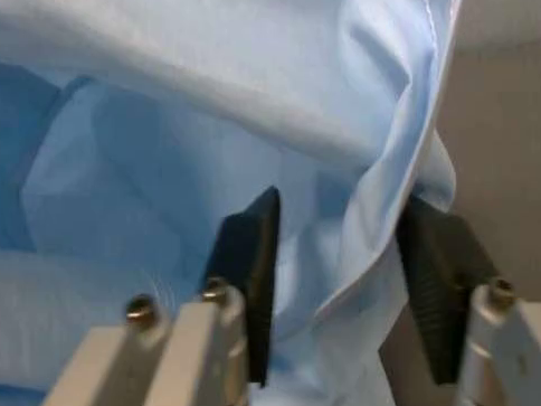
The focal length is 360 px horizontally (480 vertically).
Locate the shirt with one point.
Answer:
[361, 252]

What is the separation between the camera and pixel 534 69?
32.4 cm

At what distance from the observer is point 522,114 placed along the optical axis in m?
0.306

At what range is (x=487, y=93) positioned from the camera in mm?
333

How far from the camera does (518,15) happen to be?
1.101 ft
